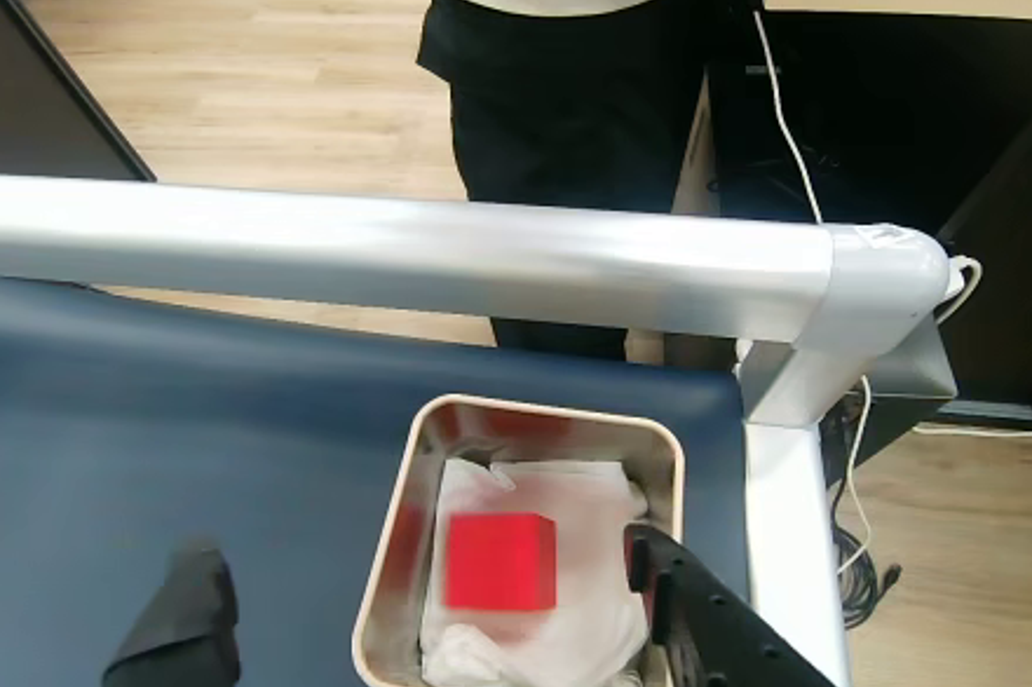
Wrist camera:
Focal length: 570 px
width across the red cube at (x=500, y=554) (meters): 0.032
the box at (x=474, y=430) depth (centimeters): 17.7
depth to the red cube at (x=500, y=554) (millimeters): 166
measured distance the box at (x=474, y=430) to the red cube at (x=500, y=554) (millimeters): 37
